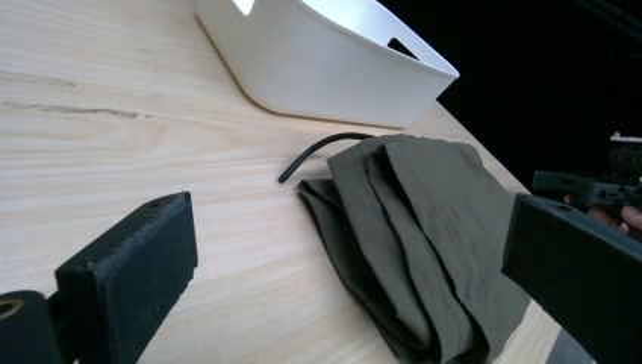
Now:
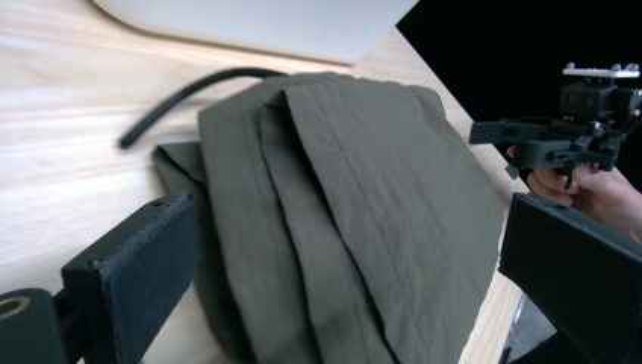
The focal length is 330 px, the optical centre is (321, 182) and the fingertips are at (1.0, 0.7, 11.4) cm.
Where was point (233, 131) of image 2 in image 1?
[351, 170]
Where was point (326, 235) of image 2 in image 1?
[414, 230]
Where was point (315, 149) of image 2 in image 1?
[403, 179]
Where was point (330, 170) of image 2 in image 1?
[413, 191]
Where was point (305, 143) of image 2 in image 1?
[397, 175]
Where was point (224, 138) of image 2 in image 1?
[346, 174]
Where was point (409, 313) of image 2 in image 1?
[471, 284]
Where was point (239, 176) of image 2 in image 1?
[359, 195]
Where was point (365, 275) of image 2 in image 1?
[440, 254]
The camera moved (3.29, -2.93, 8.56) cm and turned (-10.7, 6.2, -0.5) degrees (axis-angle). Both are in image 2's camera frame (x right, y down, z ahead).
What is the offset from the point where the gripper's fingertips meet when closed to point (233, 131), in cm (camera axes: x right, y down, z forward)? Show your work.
In image 1: (351, 170)
Lens distortion: small
Without the rotation = (351, 170) rotated by (10.7, -6.2, 0.5) degrees = (316, 107)
Parallax in x = 316 - 233 = 83 px
Pixels from centre = 316 - 321 = -5 px
Depth = (focal length × move right - pixels from centre × move ahead) / parallax = (330 × 3.29 - (-5) × 8.56) / 83 = (1085.7 - (-42.8)) / 83 = 1128.5 / 83 = 13.6 cm
Right of the camera = (x - centre x) × depth / focal length = (233 - 321) × 13.6 / 330 = -3.6 cm
Down from the camera = (y - centre y) × depth / focal length = (131 - 182) × 13.6 / 330 = -2.1 cm
From the fingertips = (right, down, depth) - fingertips = (-3.6, -2.1, 13.6) - (1.0, 0.7, 11.4) = (-4.6, -2.8, 2.2) cm
Between the fingers? no
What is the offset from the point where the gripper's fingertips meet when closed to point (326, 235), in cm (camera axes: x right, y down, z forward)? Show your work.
In image 1: (414, 230)
Lens distortion: small
Without the rotation = (414, 230) rotated by (10.7, -6.2, 0.5) degrees = (376, 168)
Parallax in y = 168 - 235 = -67 px
Pixels from centre = 168 - 182 = -14 px
Depth = (focal length × move down - pixels from centre × move ahead) / parallax = (330 × (-2.93) - (-14) × 8.56) / (-67) = (-966.9 - (-119.84)) / (-67) = -847.06 / (-67) = 12.6 cm
Right of the camera = (x - centre x) × depth / focal length = (326 - 321) × 12.6 / 330 = 0.2 cm
Down from the camera = (y - centre y) × depth / focal length = (235 - 182) × 12.6 / 330 = 2.0 cm
From the fingertips = (right, down, depth) - fingertips = (0.2, 2.0, 12.6) - (1.0, 0.7, 11.4) = (-0.8, 1.3, 1.2) cm
Between the fingers? maybe
